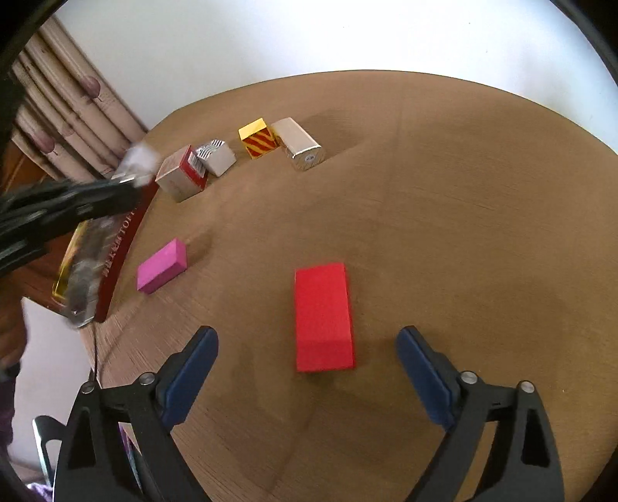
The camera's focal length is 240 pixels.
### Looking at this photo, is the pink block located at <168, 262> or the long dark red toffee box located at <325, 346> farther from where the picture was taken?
pink block

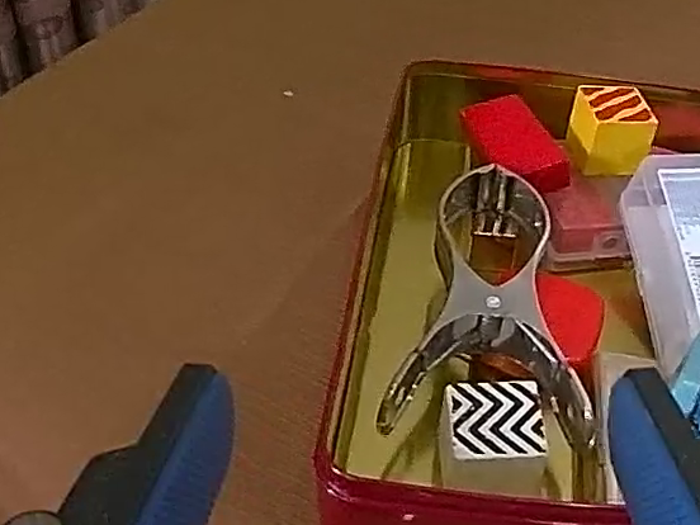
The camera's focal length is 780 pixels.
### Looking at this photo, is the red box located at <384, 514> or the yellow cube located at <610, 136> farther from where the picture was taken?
yellow cube

